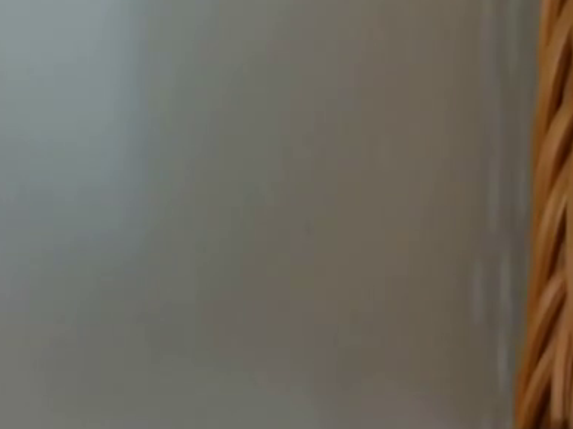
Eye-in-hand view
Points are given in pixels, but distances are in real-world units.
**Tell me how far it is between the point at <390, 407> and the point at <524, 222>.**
Approx. 0.035 m

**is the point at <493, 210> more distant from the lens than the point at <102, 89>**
Yes

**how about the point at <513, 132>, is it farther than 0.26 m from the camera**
No

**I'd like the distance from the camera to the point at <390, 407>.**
Approx. 0.138 m

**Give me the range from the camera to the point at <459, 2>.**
Approx. 0.134 m

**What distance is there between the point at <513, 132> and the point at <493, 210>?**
Approx. 0.012 m

